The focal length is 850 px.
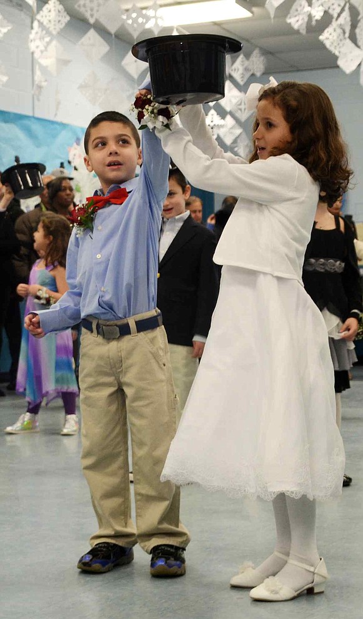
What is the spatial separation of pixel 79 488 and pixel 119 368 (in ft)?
4.23

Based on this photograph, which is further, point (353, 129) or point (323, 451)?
point (353, 129)

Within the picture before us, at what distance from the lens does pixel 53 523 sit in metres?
2.96

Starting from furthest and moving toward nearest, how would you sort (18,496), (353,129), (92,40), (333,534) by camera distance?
(353,129)
(92,40)
(18,496)
(333,534)

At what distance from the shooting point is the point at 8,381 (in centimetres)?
763

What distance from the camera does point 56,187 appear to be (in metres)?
6.29

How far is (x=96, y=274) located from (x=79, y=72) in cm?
708

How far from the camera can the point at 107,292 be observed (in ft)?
7.80

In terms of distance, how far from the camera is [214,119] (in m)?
9.74

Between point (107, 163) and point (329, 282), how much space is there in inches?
55.5

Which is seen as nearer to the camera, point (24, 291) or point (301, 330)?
point (301, 330)

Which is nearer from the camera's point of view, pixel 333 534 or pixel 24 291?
pixel 333 534

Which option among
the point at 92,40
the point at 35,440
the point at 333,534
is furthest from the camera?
the point at 92,40

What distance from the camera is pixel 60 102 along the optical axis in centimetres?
852

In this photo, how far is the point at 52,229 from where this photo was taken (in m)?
5.22

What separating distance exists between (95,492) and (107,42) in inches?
324

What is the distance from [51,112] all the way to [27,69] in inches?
21.3

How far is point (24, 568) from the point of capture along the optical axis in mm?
2439

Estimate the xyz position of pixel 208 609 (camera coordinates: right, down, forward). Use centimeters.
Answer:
(7, 72, 205)

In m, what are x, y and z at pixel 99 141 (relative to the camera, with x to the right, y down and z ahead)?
(-0.24, -0.49, 2.49)

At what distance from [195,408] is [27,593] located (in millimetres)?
670

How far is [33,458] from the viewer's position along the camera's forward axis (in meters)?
4.21

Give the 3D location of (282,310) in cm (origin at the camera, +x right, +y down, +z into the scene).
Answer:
(25, 0, 211)
